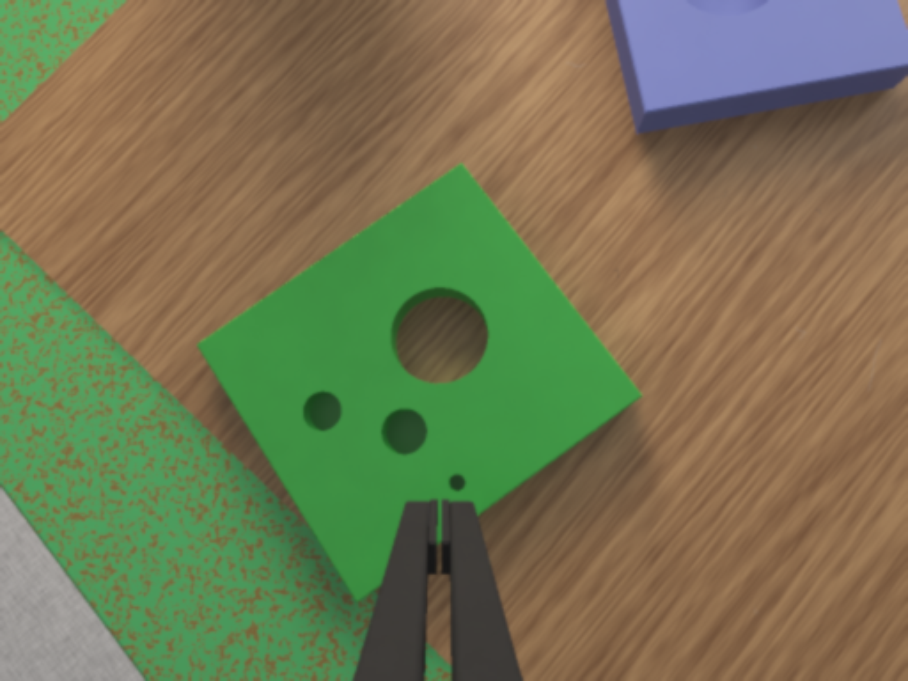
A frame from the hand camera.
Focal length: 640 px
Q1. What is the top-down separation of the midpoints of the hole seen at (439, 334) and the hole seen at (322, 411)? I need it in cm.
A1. 4.1

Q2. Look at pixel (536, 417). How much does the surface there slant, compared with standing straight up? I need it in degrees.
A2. 90

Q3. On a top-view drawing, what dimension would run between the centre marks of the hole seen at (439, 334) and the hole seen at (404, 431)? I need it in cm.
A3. 3.0

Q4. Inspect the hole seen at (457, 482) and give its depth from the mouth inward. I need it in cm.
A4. 0.4

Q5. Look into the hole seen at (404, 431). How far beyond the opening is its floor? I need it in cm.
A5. 0.9

